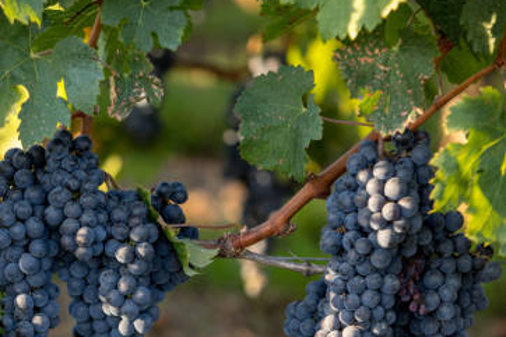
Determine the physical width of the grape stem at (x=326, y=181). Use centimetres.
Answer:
1.4cm
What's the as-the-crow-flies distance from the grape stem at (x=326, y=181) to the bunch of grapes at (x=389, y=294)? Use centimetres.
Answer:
9.3cm
